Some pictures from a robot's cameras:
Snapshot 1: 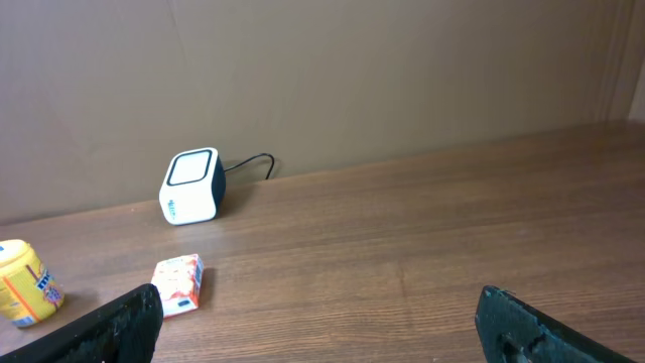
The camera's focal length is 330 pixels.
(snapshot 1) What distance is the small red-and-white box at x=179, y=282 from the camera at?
36.0 centimetres

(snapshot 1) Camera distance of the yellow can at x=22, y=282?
36.9 centimetres

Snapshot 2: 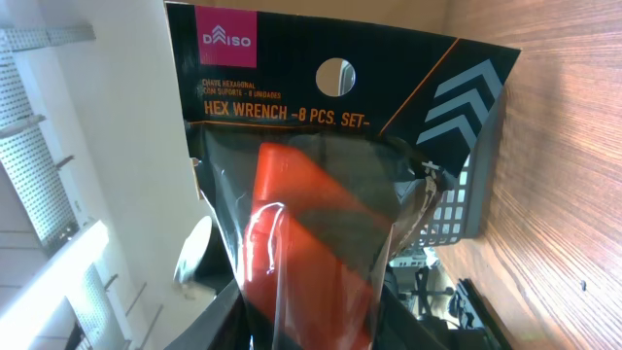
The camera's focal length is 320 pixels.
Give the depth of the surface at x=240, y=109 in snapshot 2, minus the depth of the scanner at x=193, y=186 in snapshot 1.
-43.3 centimetres

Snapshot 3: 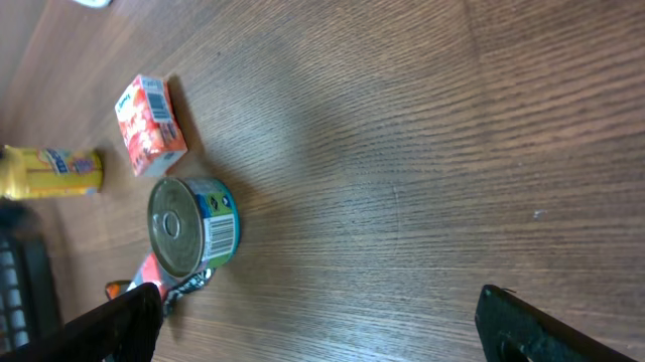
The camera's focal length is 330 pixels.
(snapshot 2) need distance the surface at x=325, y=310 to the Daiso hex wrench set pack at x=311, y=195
2.9 centimetres

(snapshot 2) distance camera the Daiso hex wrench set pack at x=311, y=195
8.5 centimetres

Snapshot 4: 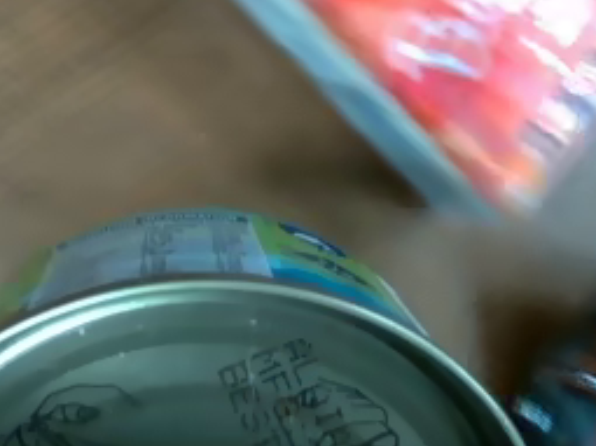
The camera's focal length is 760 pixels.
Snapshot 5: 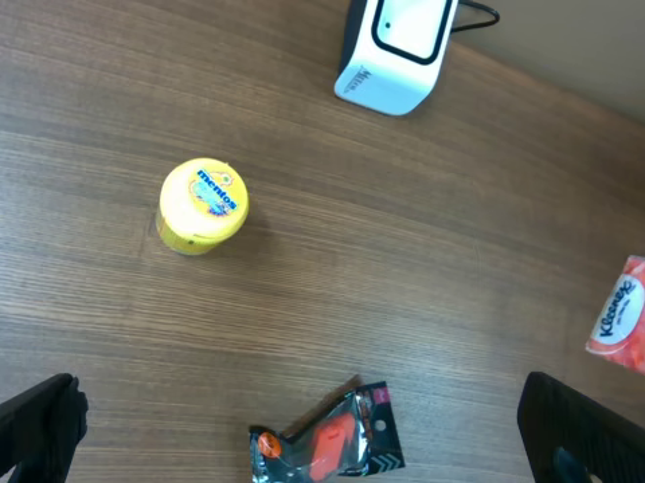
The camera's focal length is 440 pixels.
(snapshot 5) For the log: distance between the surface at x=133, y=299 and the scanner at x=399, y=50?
31.7 centimetres

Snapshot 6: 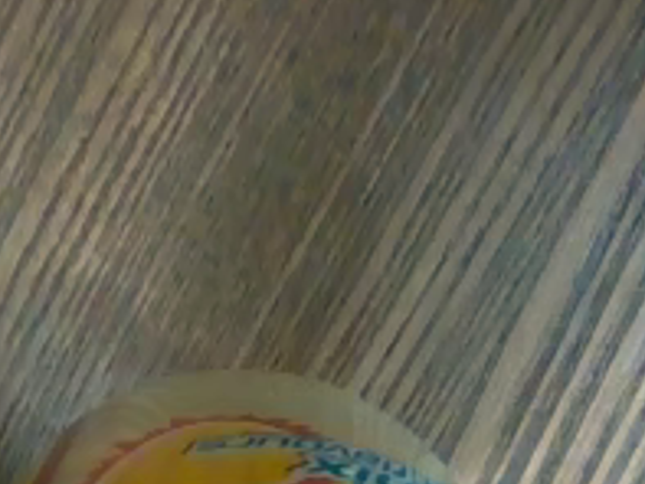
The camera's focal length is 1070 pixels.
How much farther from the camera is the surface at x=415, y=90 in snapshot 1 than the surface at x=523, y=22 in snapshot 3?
45.4 centimetres

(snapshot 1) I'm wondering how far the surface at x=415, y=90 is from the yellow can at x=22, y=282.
61.8 centimetres

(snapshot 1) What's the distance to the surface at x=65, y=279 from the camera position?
46.5 centimetres

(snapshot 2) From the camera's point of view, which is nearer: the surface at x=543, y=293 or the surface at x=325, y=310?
the surface at x=325, y=310

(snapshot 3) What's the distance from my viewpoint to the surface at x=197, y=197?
22.8 centimetres

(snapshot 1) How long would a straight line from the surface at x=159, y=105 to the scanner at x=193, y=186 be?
19.0 centimetres

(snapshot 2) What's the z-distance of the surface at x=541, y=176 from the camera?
47.6 centimetres

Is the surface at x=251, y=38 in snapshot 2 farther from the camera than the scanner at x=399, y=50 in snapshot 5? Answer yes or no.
no

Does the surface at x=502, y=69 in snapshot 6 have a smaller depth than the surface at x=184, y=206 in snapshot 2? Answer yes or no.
yes

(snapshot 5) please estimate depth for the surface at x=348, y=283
41.7 centimetres

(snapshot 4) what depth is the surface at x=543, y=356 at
16.1 centimetres

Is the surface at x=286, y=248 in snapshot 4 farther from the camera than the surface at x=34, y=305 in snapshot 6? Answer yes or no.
no

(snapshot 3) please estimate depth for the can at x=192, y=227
22.8 centimetres

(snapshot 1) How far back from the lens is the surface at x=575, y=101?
58.5 centimetres

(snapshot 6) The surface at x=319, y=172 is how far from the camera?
15.3 centimetres

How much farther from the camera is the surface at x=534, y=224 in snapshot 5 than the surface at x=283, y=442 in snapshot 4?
45.5 centimetres

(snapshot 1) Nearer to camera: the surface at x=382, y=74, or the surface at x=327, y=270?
the surface at x=327, y=270

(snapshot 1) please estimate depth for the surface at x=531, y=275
31.9 centimetres

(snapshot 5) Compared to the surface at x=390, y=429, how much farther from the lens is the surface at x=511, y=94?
15.1 centimetres

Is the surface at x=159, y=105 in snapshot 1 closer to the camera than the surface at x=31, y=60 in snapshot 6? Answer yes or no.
no

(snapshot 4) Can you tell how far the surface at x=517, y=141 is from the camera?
12.4 centimetres

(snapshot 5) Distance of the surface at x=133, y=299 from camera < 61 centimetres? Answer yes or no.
yes

